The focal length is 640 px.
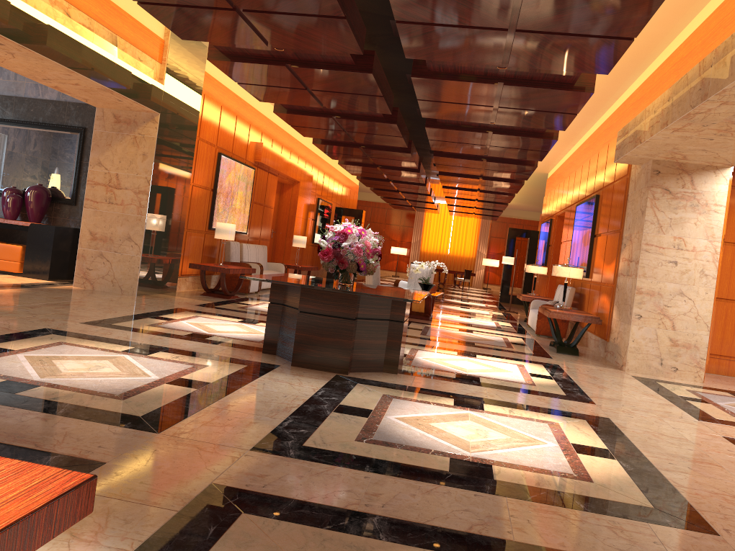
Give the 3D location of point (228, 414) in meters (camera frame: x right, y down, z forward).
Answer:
(-0.85, 0.85, 3.95)

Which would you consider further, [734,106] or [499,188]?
[499,188]

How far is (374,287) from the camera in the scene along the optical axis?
6475 millimetres

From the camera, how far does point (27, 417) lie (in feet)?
11.2

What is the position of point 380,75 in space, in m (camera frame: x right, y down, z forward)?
(0.18, -2.67, 8.41)

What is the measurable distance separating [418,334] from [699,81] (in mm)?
5029

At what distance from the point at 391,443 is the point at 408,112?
1070 centimetres

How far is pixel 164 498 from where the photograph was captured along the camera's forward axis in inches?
103

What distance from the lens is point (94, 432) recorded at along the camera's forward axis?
10.8 ft

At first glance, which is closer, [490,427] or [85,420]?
[85,420]

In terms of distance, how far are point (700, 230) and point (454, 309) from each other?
25.1 feet

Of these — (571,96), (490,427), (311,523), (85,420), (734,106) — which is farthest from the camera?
(571,96)

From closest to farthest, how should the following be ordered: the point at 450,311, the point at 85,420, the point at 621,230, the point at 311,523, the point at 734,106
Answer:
the point at 311,523, the point at 85,420, the point at 734,106, the point at 621,230, the point at 450,311

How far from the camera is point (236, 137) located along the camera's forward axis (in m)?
12.6

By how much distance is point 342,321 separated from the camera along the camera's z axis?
18.5 ft

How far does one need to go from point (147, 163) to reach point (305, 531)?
8041mm

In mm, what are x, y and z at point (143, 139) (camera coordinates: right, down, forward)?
(-3350, -2032, 9454)

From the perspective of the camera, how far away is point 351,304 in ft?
18.5

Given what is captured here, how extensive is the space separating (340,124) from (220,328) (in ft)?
17.4

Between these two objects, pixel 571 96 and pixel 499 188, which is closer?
pixel 571 96

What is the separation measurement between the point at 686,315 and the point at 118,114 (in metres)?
8.42

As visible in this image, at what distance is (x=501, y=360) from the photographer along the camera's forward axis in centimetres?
778

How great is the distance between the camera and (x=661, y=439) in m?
4.76
